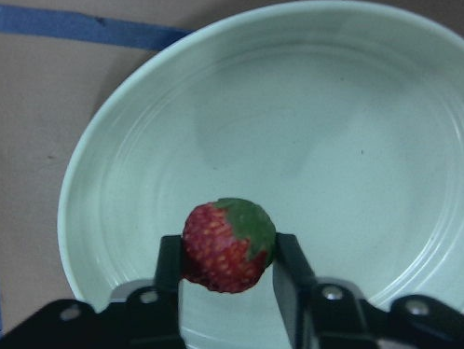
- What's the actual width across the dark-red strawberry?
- That'd be about 3.0 centimetres.
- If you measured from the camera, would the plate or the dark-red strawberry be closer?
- The dark-red strawberry, I think.
